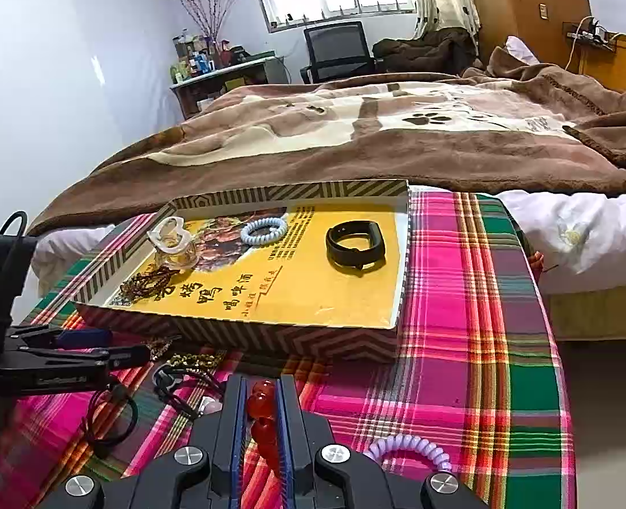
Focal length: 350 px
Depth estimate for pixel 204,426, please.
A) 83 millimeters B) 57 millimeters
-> A
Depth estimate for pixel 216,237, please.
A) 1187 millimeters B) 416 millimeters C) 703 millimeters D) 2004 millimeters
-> B
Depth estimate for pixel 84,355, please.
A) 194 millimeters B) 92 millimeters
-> A
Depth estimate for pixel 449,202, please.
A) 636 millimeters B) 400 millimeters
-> B
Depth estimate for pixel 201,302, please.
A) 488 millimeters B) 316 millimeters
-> B
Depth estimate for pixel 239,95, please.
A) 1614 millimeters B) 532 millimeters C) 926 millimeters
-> A
